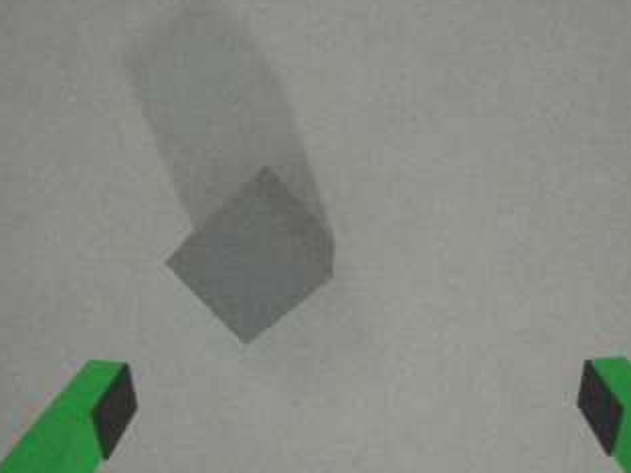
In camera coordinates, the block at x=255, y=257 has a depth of 17.3cm.
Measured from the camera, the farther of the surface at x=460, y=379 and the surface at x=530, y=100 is the surface at x=460, y=379.
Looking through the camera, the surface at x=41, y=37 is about 19.2cm away.
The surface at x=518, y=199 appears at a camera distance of 20.1cm.
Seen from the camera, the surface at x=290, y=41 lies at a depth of 18.9cm.
